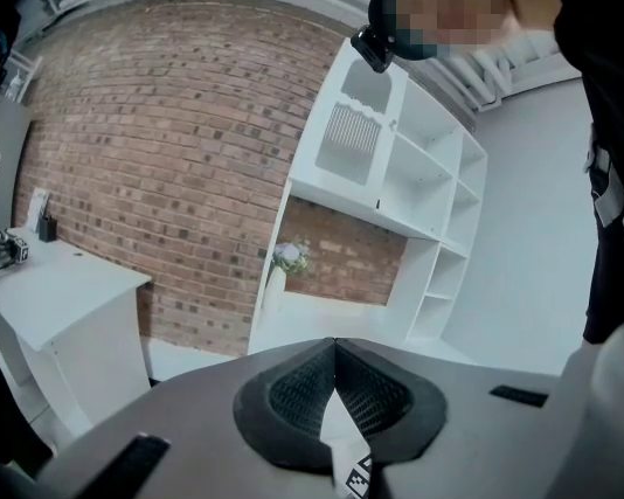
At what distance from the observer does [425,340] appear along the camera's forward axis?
74.4 centimetres

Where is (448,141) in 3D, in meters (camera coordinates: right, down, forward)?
(0.690, -0.570, 0.673)

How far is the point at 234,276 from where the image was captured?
31.00 inches

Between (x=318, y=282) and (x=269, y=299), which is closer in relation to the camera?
(x=269, y=299)

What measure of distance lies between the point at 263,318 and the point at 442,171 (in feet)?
3.249

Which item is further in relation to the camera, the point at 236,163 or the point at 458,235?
the point at 458,235

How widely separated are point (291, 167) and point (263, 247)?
0.416m

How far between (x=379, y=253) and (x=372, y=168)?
1.743 ft

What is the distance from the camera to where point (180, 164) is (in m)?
0.653

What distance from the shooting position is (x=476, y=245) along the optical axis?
941mm

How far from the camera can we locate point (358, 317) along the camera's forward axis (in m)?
0.861

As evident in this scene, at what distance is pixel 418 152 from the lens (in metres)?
0.578

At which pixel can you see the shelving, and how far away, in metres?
[424, 200], 0.786 metres

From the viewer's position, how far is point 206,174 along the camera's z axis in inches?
27.13

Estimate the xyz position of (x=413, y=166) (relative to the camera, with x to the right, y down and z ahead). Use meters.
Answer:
(0.465, -0.395, 0.701)

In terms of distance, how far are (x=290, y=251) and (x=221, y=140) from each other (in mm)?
583

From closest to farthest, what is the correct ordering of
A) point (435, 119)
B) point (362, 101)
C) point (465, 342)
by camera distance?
1. point (362, 101)
2. point (435, 119)
3. point (465, 342)

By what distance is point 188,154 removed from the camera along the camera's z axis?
654 millimetres
